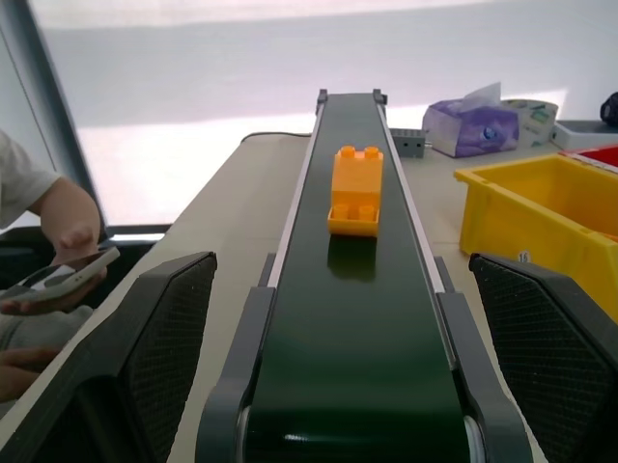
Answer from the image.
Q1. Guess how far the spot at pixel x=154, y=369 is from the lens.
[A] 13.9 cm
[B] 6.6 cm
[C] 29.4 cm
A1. B

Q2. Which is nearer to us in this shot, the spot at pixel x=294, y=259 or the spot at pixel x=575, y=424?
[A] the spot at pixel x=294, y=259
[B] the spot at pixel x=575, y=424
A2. B

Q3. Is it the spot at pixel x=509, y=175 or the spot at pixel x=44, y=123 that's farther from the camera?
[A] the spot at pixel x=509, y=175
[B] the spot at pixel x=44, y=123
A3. B

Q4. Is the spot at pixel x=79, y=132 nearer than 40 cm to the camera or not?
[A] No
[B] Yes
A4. A

